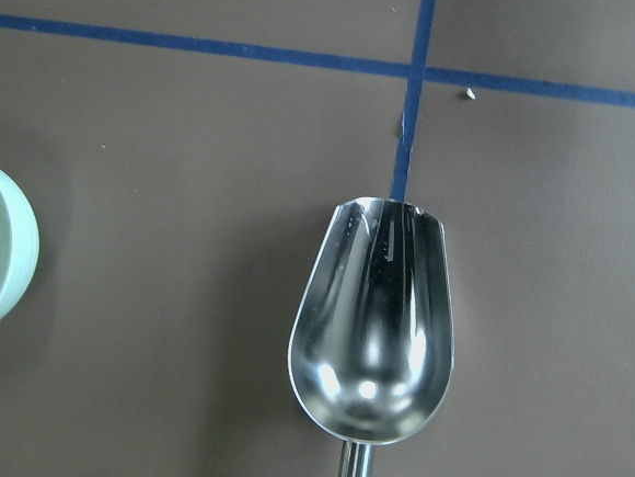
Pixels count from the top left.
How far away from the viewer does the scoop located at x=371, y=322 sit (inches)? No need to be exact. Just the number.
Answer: 12
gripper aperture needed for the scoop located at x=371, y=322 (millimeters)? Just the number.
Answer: 97
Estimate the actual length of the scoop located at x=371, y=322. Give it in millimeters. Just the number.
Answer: 149
